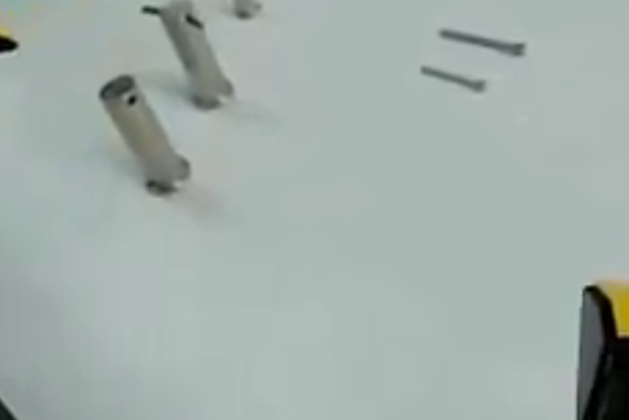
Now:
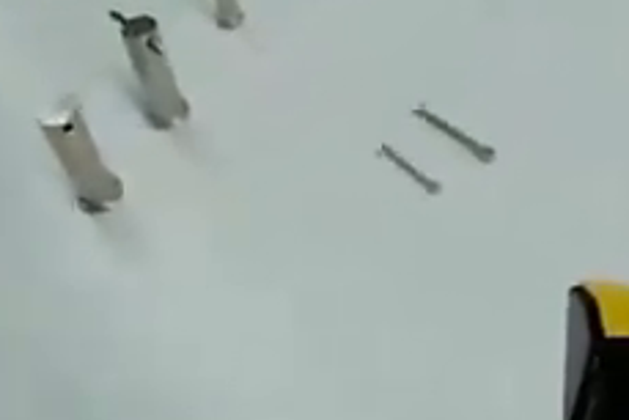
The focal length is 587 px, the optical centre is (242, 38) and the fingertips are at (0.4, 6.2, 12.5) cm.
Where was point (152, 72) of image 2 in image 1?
[195, 49]
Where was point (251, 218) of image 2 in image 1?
[319, 156]
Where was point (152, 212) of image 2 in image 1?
[219, 182]
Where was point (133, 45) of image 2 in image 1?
[172, 26]
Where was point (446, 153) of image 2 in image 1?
[481, 59]
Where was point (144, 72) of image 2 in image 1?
[186, 54]
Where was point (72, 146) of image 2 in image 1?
[138, 124]
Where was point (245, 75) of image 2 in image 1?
[275, 47]
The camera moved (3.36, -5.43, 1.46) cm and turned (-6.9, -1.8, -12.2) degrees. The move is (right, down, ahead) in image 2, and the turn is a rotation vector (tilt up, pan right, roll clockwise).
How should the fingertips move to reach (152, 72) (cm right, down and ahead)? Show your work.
Match in image 1: (195, 49)
Lens distortion: small
Corrected for the turn = (195, 49) rotated by (6.9, 1.8, 12.2) degrees = (219, -30)
Parallax in y = -30 - 72 = -102 px
Pixels from centre = -30 - 38 = -68 px
Depth = (focal length * move down - pixels from centre * move ahead) / parallax = (587 * (-5.43) - (-68) * 1.46) / (-102) = (-3187.41 - (-99.28)) / (-102) = -3088.13 / (-102) = 30.3 cm
Right of the camera = (x - centre x) * depth / focal length = (152 - 242) * 30.3 / 587 = -4.6 cm
Down from the camera = (y - centre y) * depth / focal length = (72 - 38) * 30.3 / 587 = 1.8 cm
From the fingertips = (right, down, depth) - fingertips = (-4.6, 1.8, 30.3) - (0.4, 6.2, 12.5) = (-5.0, -4.4, 17.8) cm
If I closed now, would that point be between the fingertips? no
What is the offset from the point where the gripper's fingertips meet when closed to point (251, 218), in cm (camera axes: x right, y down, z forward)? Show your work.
Match in image 1: (319, 156)
Lens distortion: small
Corrected for the turn = (319, 156) rotated by (6.9, 1.8, 12.2) degrees = (317, 100)
Parallax in y = 100 - 218 = -118 px
Pixels from centre = 100 - 38 = 62 px
Depth = (focal length * move down - pixels from centre * move ahead) / parallax = (587 * (-5.43) - 62 * 1.46) / (-118) = (-3187.41 - 90.52) / (-118) = -3277.93 / (-118) = 27.8 cm
Right of the camera ~ 0.4 cm
Down from the camera ~ 8.8 cm
From the fingertips = (right, down, depth) - fingertips = (0.4, 8.8, 27.8) - (0.4, 6.2, 12.5) = (0.0, 2.6, 15.3) cm
If I closed now, would that point be between the fingertips? no
